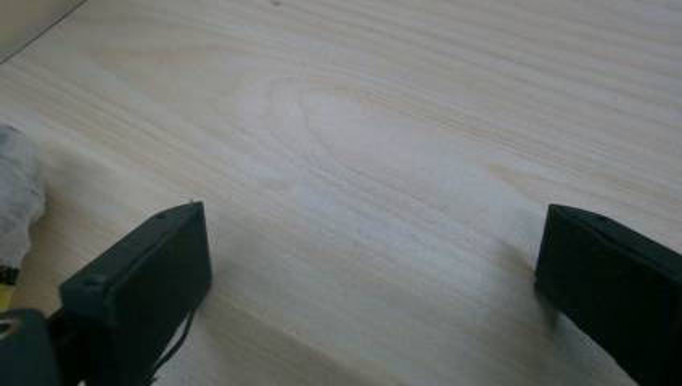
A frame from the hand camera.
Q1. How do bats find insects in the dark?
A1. Many bats make high-pitched calls and listen for the echoes that bounce back.

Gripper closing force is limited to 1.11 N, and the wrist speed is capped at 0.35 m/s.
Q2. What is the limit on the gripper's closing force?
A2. 1.11 N

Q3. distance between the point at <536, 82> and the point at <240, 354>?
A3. approx. 13.4 cm

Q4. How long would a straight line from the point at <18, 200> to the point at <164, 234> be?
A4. approx. 4.8 cm

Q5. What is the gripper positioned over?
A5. A light wood-look surface

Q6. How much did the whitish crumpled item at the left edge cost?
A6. Can't tell from the photo

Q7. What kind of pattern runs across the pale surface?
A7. Wood grain

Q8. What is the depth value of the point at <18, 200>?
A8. approx. 8.5 cm

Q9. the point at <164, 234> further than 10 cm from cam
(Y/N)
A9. N

